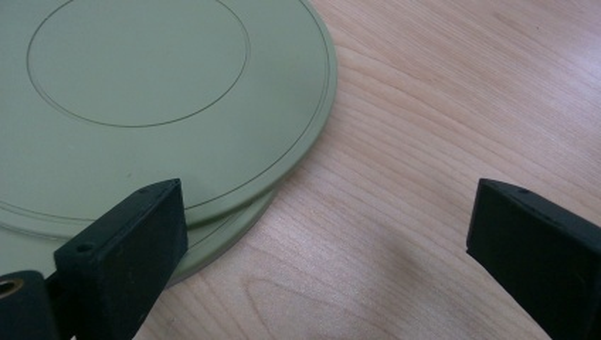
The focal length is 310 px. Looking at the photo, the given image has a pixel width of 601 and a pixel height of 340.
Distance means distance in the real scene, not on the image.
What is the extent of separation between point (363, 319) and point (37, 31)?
153 millimetres

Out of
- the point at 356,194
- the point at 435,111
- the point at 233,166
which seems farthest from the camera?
the point at 435,111

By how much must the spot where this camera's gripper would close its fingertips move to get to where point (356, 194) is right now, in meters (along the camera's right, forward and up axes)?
(0.014, 0.014, -0.004)

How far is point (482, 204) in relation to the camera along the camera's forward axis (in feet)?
0.27

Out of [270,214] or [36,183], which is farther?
[270,214]

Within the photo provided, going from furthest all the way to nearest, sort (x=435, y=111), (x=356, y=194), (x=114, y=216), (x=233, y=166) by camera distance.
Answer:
(x=435, y=111) > (x=356, y=194) > (x=233, y=166) > (x=114, y=216)

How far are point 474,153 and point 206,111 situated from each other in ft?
0.40

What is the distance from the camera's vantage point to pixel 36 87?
0.10 metres

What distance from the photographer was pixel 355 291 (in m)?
0.11

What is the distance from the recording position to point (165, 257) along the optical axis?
0.250ft

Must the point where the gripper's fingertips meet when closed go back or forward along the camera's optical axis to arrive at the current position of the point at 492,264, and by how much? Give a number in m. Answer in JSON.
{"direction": "back", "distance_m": 0.033}

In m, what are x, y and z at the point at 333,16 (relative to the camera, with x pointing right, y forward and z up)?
(0.019, 0.175, 0.088)

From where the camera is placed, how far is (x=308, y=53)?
13.4 cm

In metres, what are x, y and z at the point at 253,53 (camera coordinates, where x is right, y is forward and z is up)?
(-0.019, 0.126, 0.048)

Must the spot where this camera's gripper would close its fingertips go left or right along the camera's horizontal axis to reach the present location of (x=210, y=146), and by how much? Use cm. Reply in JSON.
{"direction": "left", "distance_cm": 3.8}

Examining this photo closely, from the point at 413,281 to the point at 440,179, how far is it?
1.87 inches

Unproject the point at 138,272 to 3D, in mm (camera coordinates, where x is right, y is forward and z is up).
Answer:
(-35, 66, -22)

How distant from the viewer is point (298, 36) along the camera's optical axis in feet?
0.46

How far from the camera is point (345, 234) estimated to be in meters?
0.12

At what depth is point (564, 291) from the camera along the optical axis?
0.203 ft

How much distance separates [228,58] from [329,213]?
73 millimetres

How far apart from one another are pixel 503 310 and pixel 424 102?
9.7 cm

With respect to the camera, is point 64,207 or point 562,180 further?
point 562,180

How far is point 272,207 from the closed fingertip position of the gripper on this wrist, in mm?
22

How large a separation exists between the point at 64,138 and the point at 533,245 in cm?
12.9

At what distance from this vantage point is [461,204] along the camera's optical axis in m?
0.13

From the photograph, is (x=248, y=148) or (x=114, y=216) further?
(x=248, y=148)
